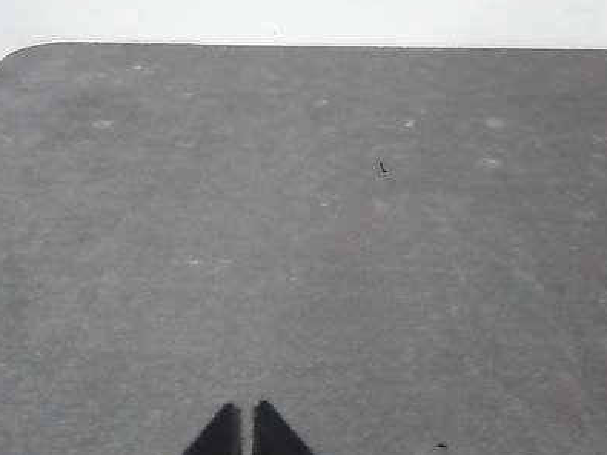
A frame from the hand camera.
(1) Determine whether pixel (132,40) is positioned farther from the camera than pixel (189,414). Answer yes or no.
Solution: Yes.
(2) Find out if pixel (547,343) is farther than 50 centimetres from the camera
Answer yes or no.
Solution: No.
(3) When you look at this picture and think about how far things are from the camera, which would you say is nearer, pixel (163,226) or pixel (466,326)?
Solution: pixel (466,326)
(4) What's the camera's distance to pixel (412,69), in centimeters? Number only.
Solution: 65.8
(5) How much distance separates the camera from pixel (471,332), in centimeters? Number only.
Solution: 33.3
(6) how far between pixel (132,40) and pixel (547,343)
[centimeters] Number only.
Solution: 52.5
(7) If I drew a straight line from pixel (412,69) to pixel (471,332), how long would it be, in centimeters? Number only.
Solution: 37.9
